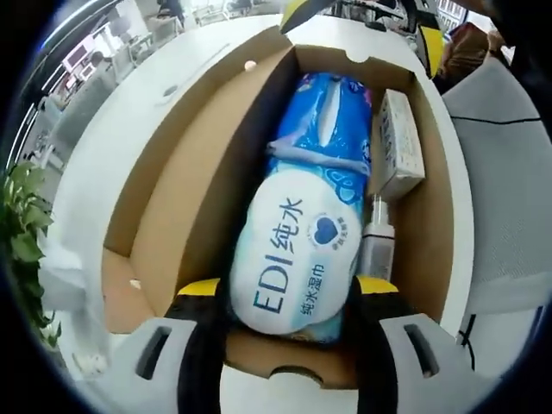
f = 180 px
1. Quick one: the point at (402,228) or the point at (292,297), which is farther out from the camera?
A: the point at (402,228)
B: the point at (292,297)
A
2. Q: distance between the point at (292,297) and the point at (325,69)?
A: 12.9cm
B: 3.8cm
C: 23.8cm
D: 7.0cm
C
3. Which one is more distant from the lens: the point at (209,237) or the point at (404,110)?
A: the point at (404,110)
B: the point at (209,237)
A
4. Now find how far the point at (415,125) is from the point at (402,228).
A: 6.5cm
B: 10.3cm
B
